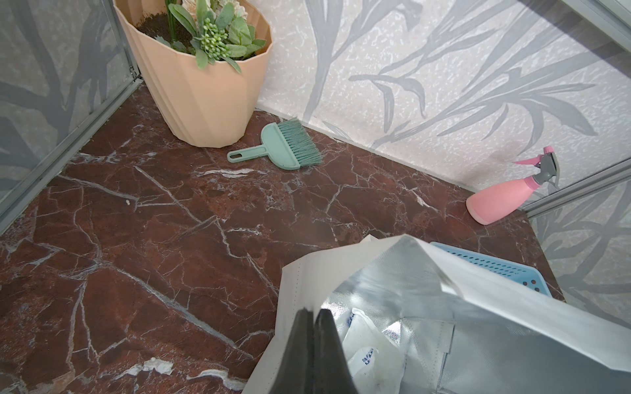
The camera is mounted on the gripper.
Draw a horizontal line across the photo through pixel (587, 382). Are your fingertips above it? yes
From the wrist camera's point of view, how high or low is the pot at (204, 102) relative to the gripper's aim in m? 0.056 up
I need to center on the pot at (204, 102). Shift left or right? left
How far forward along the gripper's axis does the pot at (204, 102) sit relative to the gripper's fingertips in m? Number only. 0.280
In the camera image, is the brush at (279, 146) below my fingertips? no
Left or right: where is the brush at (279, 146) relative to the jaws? left
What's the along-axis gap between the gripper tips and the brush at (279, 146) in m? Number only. 0.410
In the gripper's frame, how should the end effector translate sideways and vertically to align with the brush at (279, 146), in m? 0.074 left, 0.040 down
